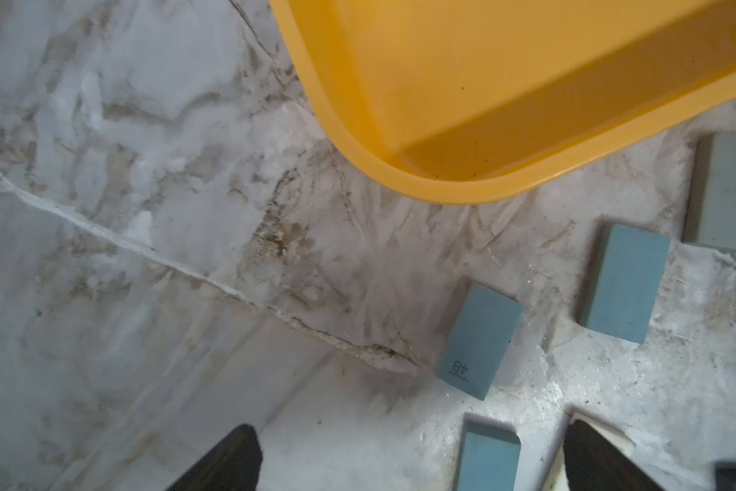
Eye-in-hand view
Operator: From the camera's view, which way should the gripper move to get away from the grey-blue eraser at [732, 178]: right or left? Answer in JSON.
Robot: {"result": "left"}
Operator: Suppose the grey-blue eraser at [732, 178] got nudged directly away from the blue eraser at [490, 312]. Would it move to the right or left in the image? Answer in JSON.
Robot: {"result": "right"}
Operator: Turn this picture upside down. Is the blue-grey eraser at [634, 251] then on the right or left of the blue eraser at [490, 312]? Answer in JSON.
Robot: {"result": "left"}
